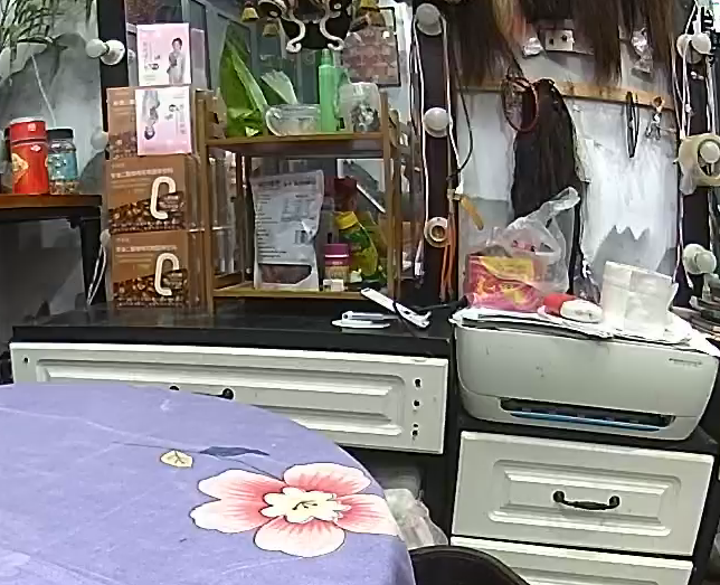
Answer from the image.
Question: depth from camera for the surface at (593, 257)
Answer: 1.40 m.

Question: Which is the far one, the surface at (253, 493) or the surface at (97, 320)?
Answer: The surface at (97, 320).

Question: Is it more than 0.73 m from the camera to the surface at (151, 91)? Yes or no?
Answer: Yes.

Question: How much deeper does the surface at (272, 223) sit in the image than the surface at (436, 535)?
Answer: 0.26 m.

